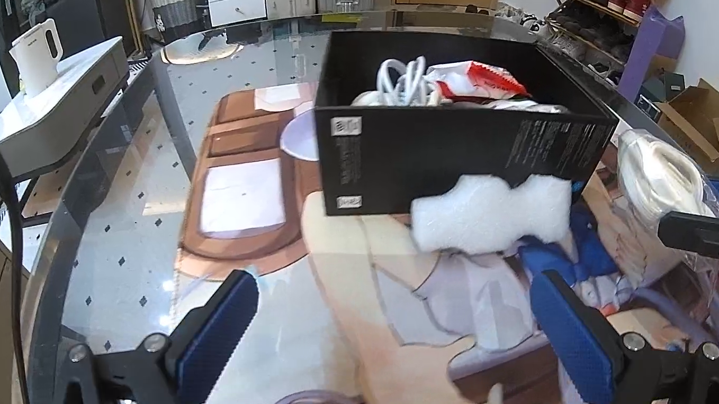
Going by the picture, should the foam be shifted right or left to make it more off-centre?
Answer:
right
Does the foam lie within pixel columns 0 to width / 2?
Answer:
no
